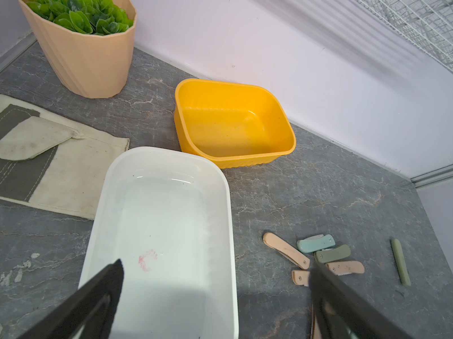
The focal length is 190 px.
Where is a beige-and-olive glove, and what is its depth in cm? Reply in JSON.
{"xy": [24, 153], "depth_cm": 24.9}
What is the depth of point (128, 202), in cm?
28.3
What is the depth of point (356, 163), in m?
0.576
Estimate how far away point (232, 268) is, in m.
0.236
